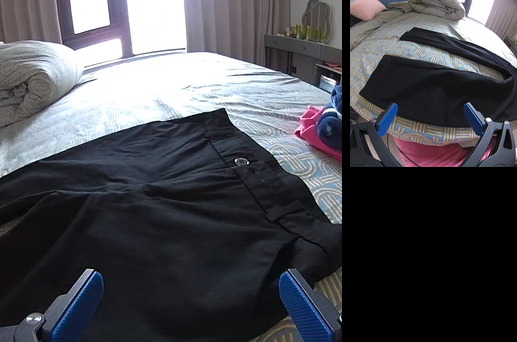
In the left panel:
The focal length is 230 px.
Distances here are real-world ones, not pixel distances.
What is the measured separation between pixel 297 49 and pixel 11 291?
2.528m

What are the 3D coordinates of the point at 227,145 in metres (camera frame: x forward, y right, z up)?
(0.339, 0.085, 0.039)

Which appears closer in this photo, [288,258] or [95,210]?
[288,258]

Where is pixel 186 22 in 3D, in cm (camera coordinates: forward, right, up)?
(200.9, 12.4, 157.2)

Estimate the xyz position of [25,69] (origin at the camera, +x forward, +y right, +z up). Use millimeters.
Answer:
(742, -612, 451)

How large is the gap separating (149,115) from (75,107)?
0.369 m

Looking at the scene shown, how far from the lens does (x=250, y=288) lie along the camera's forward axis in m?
0.137

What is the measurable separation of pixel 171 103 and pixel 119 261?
45.9cm

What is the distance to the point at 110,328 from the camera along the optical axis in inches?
5.77

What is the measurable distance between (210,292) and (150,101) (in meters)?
0.563

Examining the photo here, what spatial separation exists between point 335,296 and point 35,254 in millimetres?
316

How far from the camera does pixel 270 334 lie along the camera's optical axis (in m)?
0.132

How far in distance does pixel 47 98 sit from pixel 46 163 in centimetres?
59.0

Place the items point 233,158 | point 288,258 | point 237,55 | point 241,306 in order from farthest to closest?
point 237,55 > point 233,158 > point 288,258 > point 241,306

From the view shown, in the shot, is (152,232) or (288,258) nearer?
(288,258)

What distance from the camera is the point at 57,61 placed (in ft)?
2.937

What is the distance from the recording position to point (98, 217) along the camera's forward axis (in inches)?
9.60

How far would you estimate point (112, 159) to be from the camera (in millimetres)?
365

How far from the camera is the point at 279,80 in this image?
747 millimetres

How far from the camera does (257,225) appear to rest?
0.202m

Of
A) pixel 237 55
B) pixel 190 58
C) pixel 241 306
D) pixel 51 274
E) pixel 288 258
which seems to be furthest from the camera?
pixel 237 55

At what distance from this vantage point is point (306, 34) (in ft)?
5.905

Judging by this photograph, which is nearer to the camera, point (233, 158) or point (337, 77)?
point (233, 158)
